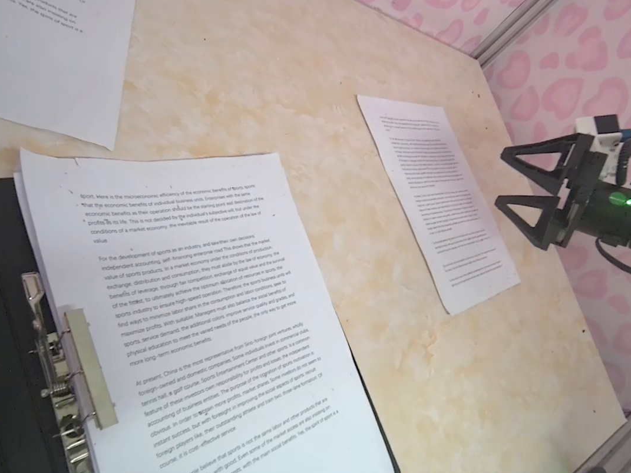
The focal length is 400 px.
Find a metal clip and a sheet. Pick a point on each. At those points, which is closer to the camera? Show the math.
Metal clip: at (50, 355), depth ~ 23.6 cm
Sheet: at (471, 264), depth ~ 55.0 cm
Comparison: 23.6 < 55.0
Closer: metal clip
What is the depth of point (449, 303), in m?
0.490
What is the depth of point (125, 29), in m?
0.354
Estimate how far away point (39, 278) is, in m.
0.242
